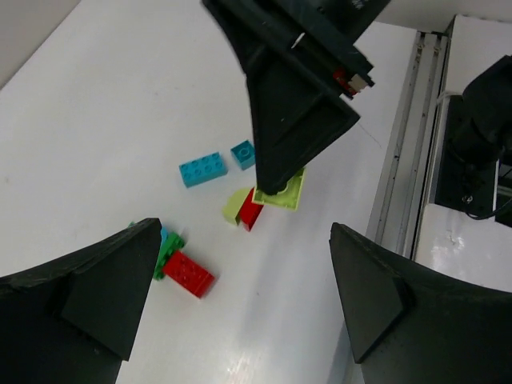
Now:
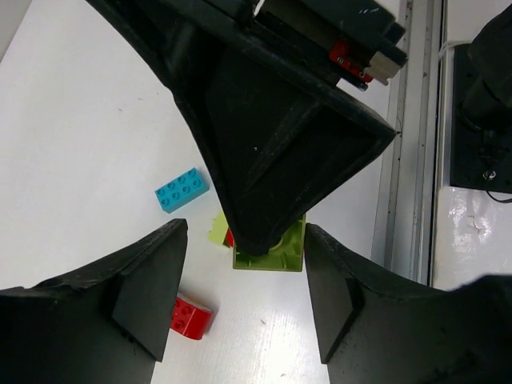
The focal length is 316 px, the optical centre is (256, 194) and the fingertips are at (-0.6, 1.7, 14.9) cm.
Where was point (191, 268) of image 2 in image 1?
[200, 237]
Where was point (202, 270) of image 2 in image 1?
[211, 240]
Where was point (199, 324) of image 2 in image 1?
[203, 284]
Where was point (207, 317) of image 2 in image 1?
[210, 279]
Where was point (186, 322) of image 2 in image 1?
[192, 279]
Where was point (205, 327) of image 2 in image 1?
[207, 288]
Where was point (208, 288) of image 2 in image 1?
[213, 256]
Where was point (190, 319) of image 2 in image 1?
[195, 278]
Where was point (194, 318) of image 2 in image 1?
[199, 277]
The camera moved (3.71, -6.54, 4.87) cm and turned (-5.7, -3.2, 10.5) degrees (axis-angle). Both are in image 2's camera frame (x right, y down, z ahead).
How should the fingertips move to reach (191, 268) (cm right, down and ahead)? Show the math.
In image 1: (200, 237)
Lens distortion: small
With the camera's turn undone = (200, 237) rotated by (5.7, 3.2, -10.5) degrees = (224, 213)
Disparity in y = 213 - 268 = -55 px
Pixels from centre = 213 - 194 = 19 px
Depth = (focal length * move down - pixels from centre * move ahead) / disparity = (316 * (-6.54) - 19 * 4.87) / (-55) = (-2066.64 - 92.53) / (-55) = -2159.17 / (-55) = 39.3 cm
Right of the camera = (x - centre x) * depth / focal length = (191 - 256) * 39.3 / 316 = -8.1 cm
Down from the camera = (y - centre y) * depth / focal length = (268 - 194) * 39.3 / 316 = 9.2 cm
Offset = (right, down, depth) - fingertips = (-8.1, 9.2, 39.3) - (-0.6, 1.7, 14.9) = (-7.5, 7.5, 24.4) cm
Would the fingertips close on that exact spot? no
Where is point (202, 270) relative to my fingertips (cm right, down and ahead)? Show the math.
In image 1: (211, 240)
Lens distortion: small
With the camera's turn undone = (211, 240) rotated by (5.7, 3.2, -10.5) degrees = (235, 214)
Disparity in y = 214 - 270 = -56 px
Pixels from centre = 214 - 194 = 20 px
Depth = (focal length * move down - pixels from centre * move ahead) / disparity = (316 * (-6.54) - 20 * 4.87) / (-56) = (-2066.64 - 97.4) / (-56) = -2164.04 / (-56) = 38.6 cm
Right of the camera = (x - centre x) * depth / focal length = (202 - 256) * 38.6 / 316 = -6.6 cm
Down from the camera = (y - centre y) * depth / focal length = (270 - 194) * 38.6 / 316 = 9.3 cm
Offset = (right, down, depth) - fingertips = (-6.6, 9.3, 38.6) - (-0.6, 1.7, 14.9) = (-6.0, 7.6, 23.7) cm
Would the fingertips close on that exact spot? no
